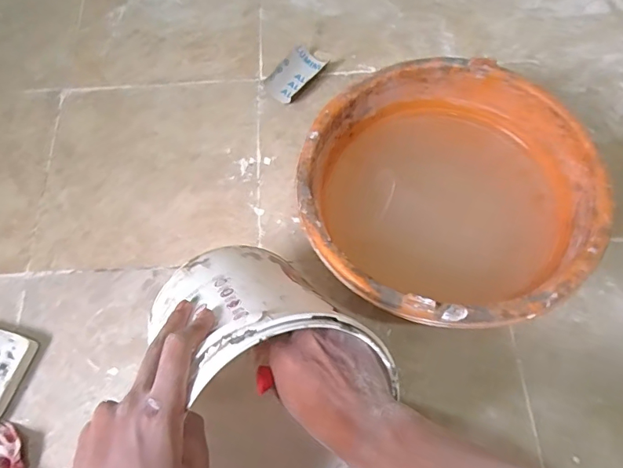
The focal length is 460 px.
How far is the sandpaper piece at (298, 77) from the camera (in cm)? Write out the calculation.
Endpoints: (312, 53), (271, 96)
True size: about 9.2 cm
Apparent size = sqrt((312 - 271)^2 + (96 - 53)^2) = 59 px
Depth = focal length * true size / apparent size = 460 * 9.2 / 59 = 71.7 cm
